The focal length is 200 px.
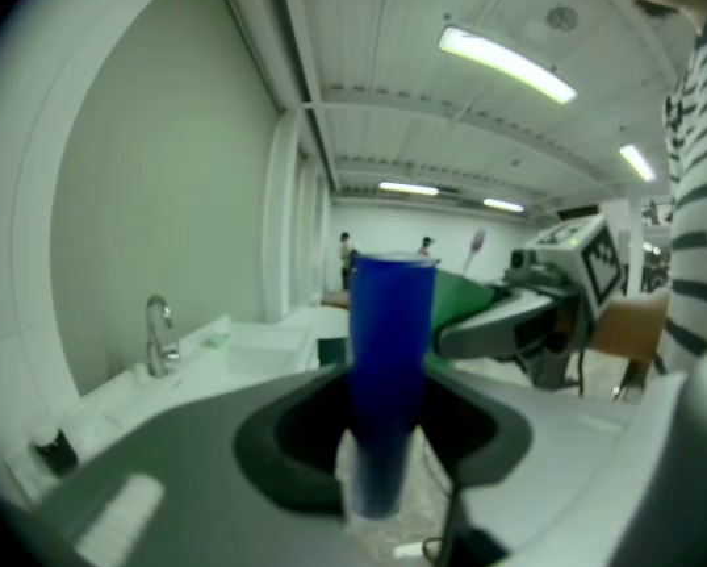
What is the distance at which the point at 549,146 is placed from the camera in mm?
1559

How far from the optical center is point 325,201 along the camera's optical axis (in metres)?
3.660

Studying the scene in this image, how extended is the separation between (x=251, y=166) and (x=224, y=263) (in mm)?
766

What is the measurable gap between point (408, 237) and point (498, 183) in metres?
2.489

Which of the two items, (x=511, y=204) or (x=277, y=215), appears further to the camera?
(x=511, y=204)

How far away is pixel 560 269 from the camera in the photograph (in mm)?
108

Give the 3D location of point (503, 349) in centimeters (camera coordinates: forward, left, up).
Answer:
(10.6, -9.7, -4.6)

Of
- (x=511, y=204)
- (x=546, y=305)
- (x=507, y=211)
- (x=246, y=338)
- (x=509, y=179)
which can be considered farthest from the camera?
(x=507, y=211)

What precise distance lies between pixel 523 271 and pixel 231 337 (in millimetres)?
1046

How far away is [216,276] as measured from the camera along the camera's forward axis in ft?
3.575

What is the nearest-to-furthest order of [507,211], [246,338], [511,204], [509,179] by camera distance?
[246,338]
[509,179]
[511,204]
[507,211]

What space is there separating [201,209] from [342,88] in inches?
73.14

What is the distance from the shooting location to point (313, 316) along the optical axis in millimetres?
2041

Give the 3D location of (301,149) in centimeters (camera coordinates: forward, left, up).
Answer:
(233.7, 75.0, 179.0)

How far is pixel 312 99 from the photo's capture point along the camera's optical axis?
1.487 metres

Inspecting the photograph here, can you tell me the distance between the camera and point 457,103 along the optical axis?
57.65 inches

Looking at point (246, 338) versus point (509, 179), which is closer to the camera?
point (246, 338)

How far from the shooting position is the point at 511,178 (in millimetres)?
2955

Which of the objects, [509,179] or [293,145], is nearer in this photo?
[293,145]

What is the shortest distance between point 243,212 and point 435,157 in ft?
10.135

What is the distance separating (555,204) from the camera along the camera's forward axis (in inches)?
129.79

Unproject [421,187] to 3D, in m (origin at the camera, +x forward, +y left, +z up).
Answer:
(3.539, -1.327, 1.932)

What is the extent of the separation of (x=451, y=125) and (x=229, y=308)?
271.0cm
